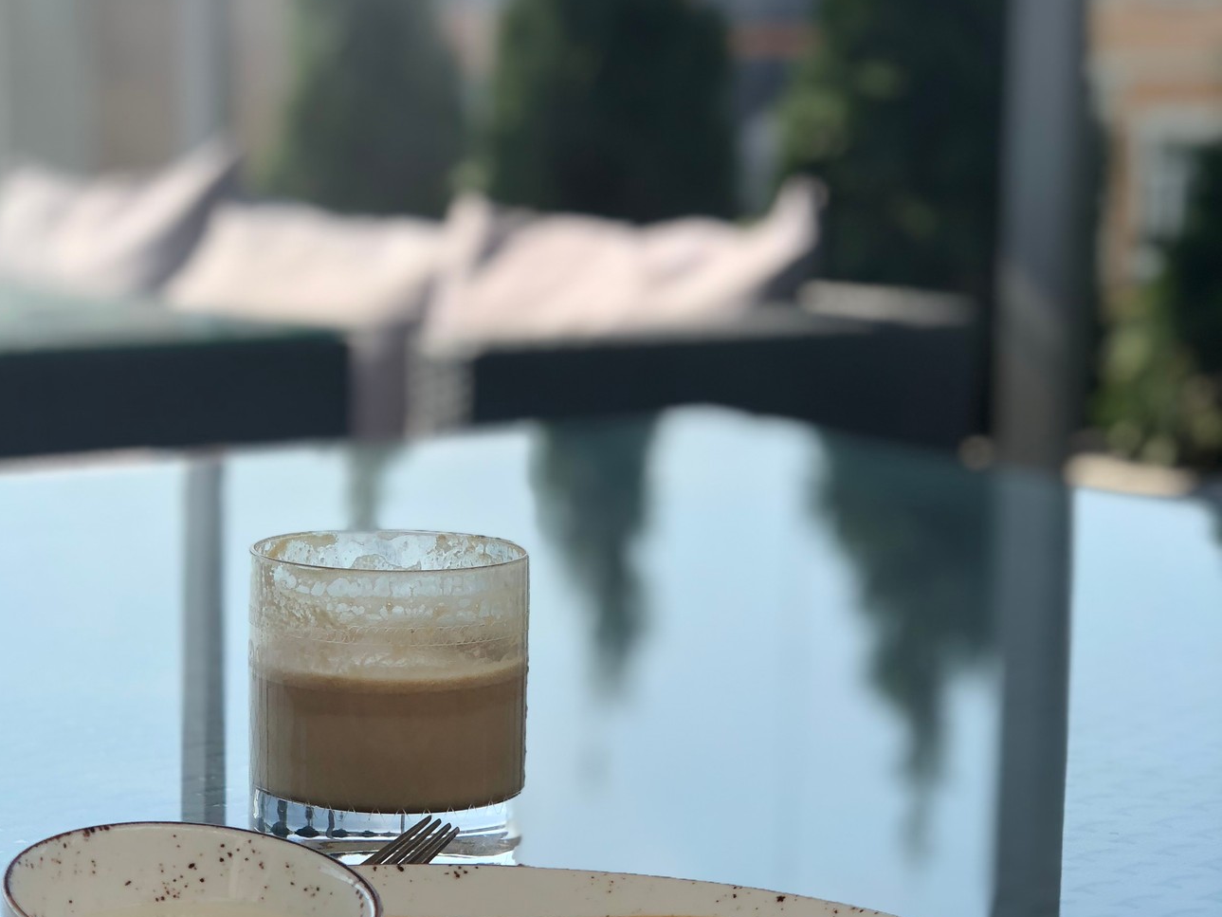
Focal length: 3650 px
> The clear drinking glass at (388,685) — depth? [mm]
About 996 millimeters.
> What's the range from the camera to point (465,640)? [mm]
About 1005 millimeters.
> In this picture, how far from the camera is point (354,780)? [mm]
About 1003 millimeters.
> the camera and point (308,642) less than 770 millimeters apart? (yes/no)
No.
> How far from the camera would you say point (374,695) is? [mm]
About 996 millimeters.
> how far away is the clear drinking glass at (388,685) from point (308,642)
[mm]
About 25 millimeters.
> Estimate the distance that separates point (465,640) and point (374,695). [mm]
About 30 millimeters.
